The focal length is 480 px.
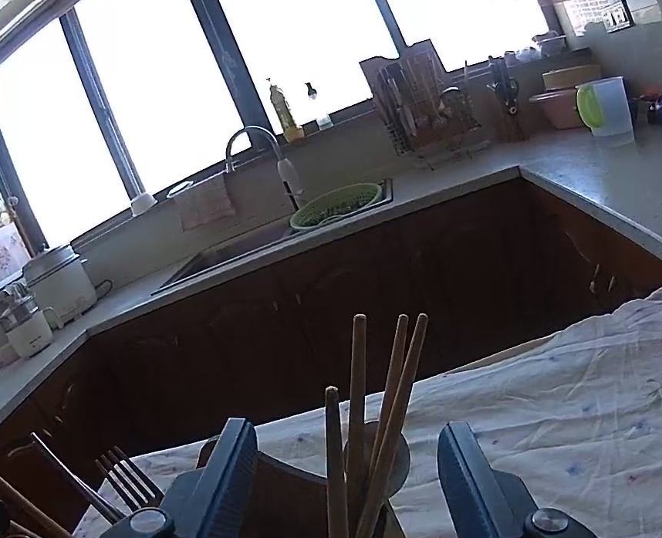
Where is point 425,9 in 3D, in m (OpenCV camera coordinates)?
(0.373, -1.060, 1.702)

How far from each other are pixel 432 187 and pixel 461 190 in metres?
0.104

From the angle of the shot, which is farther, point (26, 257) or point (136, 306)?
point (26, 257)

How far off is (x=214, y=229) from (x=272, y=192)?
289mm

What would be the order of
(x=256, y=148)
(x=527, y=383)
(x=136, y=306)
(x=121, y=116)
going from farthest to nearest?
(x=121, y=116) → (x=256, y=148) → (x=136, y=306) → (x=527, y=383)

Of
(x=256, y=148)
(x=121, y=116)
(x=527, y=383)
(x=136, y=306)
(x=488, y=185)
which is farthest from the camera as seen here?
(x=121, y=116)

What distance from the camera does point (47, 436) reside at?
1.126 m

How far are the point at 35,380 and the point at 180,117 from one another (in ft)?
4.190

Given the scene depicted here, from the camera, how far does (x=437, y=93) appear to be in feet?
4.740

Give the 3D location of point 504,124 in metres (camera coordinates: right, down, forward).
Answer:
(0.579, -0.493, 1.476)

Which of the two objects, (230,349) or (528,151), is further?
(230,349)

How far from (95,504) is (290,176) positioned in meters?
1.491

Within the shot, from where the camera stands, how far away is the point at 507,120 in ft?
4.809

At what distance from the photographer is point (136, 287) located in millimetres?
1744

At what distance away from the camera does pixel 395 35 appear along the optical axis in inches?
68.62

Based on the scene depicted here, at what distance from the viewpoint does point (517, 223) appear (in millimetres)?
1188

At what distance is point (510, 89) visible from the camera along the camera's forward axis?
4.649ft

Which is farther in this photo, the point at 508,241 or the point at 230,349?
the point at 230,349

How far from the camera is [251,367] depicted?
4.672ft

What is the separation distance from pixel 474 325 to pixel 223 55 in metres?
1.468

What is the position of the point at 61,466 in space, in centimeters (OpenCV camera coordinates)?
(-15.3, 10.8, 22.0)

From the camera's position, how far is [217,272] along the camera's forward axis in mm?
1339

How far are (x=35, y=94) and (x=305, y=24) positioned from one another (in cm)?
140.1
